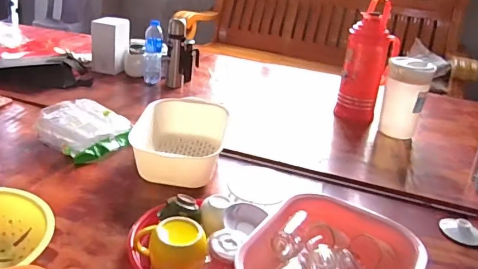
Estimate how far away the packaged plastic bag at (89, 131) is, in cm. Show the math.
Edge pixels: (36, 129), (131, 129)
Real span ≈ 25.3 cm
Apparent span = 131 - 36 = 95 px
Focal length ≈ 420 px
Depth = focal length * real span / apparent span = 420 * 25.3 / 95 = 111.9 cm
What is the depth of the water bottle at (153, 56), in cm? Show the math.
Edge pixels: (154, 20), (151, 85)
Real span ≈ 24.4 cm
Apparent span = sqrt((154 - 151)^2 + (85 - 20)^2) = 65 px
Depth = focal length * real span / apparent span = 420 * 24.4 / 65 = 157.7 cm
